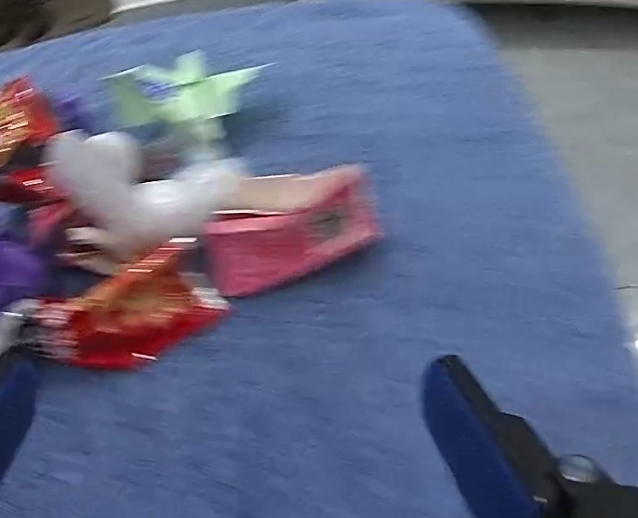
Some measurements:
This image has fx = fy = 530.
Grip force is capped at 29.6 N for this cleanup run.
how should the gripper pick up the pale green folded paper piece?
Pinch it lightly near the middle so the thin points don't crush or tear.

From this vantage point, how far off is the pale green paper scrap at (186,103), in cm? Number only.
28.0

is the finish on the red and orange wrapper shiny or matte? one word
Shiny

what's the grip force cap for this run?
The grip force cap is 29.6 N.

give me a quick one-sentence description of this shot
A blurry wrist view of a small pile of crumpled wrappers, a pink box, a white lobed item and a green folded paper shape on a blue fabric surface, with gripper fingers at the bottom.

